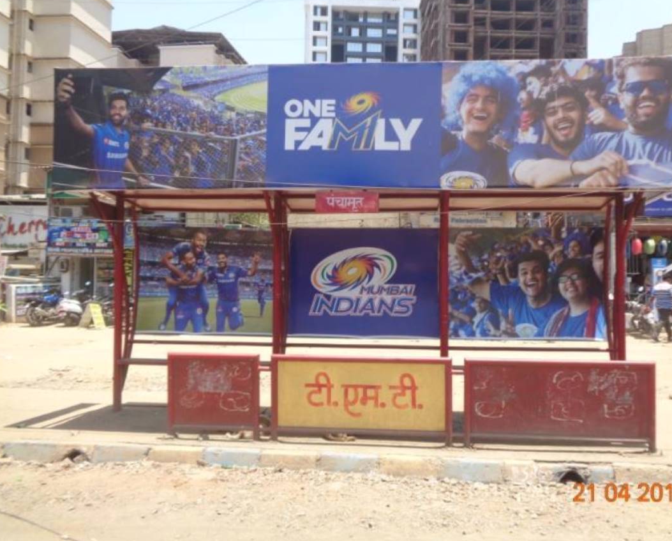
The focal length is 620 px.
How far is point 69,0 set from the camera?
49058mm

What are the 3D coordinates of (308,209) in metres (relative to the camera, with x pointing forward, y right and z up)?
(9.31, -0.41, 0.90)

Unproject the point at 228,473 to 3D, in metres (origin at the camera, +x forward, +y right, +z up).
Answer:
(6.44, -1.12, -2.11)

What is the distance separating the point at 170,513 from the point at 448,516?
7.93 feet

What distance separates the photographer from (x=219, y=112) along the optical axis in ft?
25.8

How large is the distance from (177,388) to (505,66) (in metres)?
5.49

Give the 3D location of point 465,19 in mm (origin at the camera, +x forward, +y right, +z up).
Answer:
(72674, 15065, 29109)

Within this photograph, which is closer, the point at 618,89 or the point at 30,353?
the point at 618,89

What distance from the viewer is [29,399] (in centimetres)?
999

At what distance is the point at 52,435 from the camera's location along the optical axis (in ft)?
25.1

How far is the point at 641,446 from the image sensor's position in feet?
22.0

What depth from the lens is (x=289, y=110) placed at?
7.73m

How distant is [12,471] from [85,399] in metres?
3.26

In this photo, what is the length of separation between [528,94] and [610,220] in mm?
2327

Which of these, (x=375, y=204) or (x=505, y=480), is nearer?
(x=505, y=480)

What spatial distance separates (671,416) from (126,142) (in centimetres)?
820

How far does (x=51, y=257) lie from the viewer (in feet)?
99.3

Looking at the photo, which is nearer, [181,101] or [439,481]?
[439,481]

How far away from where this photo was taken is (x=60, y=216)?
31.4 meters

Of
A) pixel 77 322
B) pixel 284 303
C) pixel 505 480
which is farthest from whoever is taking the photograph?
pixel 77 322

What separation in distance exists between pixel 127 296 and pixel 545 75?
21.2ft

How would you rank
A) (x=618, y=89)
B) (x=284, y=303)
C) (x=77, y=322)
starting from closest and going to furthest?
1. (x=618, y=89)
2. (x=284, y=303)
3. (x=77, y=322)

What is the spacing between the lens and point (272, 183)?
7.70 meters
